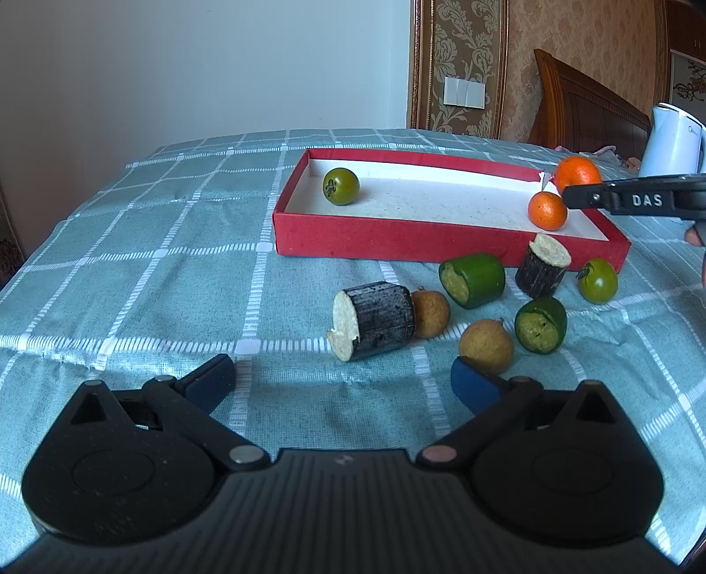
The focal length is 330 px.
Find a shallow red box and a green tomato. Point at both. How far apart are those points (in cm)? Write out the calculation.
Shallow red box: pixel (437, 208), depth: about 31.2 cm
Green tomato: pixel (342, 186), depth: about 28.8 cm
Offset across the image: about 9.5 cm
Depth offset = 31.2 - 28.8 = 2.4 cm
Straight-line distance = sqrt(offset across the image^2 + depth offset^2) = sqrt(9.5^2 + 2.4^2) = 9.8 cm
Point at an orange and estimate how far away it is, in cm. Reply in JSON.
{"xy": [547, 212], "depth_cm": 27.6}
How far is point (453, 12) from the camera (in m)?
0.695
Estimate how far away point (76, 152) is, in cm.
60.9
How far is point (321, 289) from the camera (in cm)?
21.0
